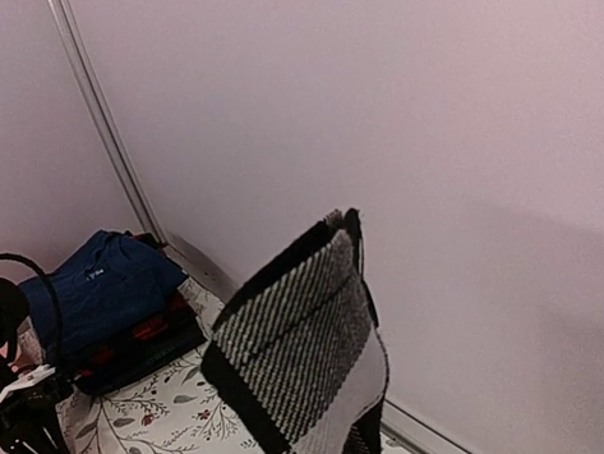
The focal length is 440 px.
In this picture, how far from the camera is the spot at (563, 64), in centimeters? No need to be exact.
13 cm
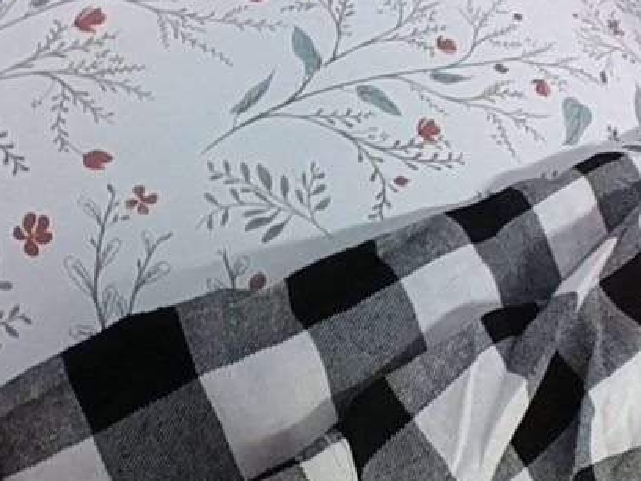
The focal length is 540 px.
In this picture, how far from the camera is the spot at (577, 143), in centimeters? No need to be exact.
25 cm
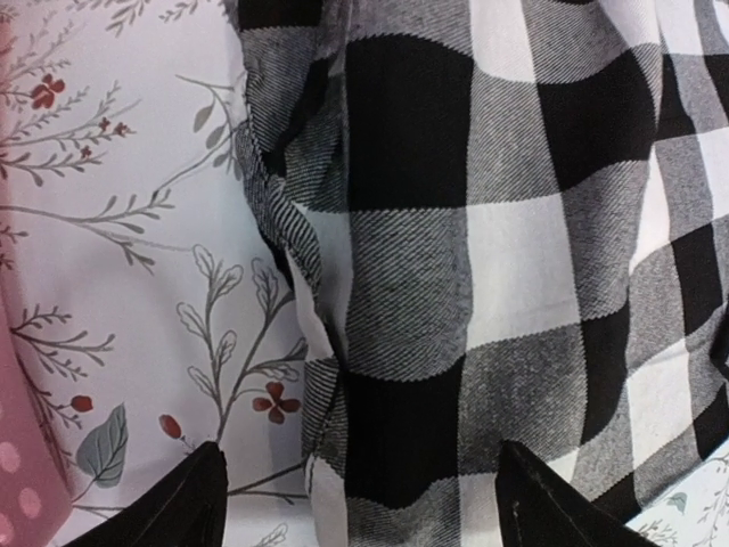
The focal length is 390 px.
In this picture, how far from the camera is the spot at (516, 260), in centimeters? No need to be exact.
10 cm
